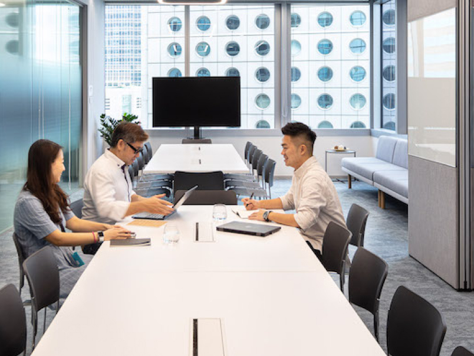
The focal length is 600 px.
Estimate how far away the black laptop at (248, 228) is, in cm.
349.8
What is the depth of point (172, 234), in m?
3.203
